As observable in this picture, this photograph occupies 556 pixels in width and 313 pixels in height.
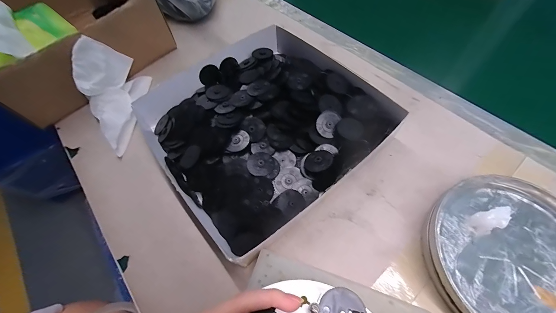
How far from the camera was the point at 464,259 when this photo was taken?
186mm

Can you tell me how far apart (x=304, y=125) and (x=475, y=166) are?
0.171 m

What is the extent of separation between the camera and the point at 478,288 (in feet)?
0.580

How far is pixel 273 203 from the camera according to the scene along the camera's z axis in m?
0.217

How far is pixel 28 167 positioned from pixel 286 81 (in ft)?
3.953

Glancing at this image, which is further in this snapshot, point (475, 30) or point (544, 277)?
point (475, 30)

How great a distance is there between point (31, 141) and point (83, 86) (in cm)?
75.9

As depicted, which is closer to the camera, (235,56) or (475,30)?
(235,56)

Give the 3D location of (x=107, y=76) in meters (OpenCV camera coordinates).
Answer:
(-0.197, -0.092, 0.276)

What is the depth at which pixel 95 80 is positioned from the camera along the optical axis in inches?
10.66

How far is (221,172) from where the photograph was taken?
23.7cm

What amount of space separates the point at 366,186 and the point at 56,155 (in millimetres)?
1187

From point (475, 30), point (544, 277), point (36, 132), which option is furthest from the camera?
point (36, 132)

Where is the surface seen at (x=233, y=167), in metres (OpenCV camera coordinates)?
(-0.044, 0.011, 0.238)

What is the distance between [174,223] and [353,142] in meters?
0.189

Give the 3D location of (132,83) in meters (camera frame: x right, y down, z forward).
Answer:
(-0.190, -0.095, 0.313)

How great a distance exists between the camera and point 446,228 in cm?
19.7

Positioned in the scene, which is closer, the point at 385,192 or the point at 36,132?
the point at 385,192

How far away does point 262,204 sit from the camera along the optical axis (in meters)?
0.217

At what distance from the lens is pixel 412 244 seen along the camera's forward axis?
20.7 cm

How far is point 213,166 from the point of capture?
0.239 meters

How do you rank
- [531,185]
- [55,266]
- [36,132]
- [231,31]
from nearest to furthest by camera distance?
[531,185] → [231,31] → [36,132] → [55,266]

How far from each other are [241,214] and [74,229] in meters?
1.687
